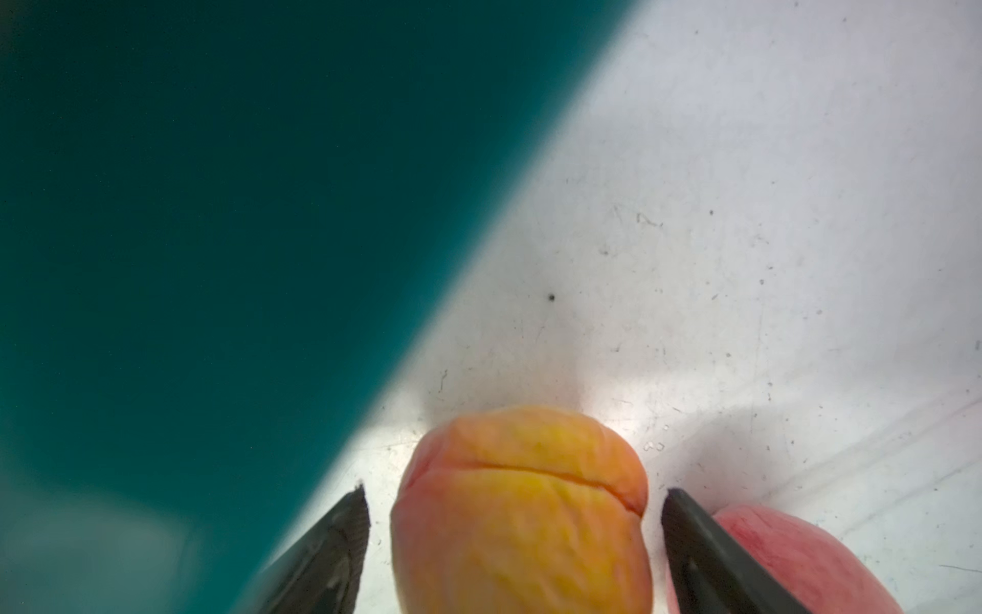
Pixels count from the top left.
For alignment with the wrinkled orange-yellow toy peach at column 522, row 536, what lateral step should the arm take? Report lengths in mm. Answer in JSON. Count left as positive.
=> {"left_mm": -3}
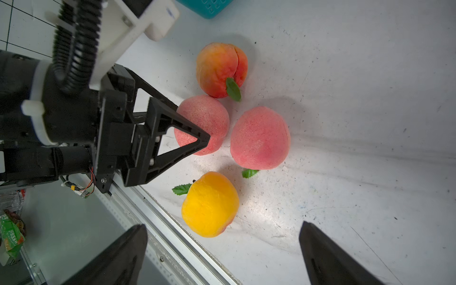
For alignment with the bright yellow peach at column 209, row 207, what lateral step should the arm take? Report lengths in mm. Answer in JSON. Use signs: + is left.
=> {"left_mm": 16}
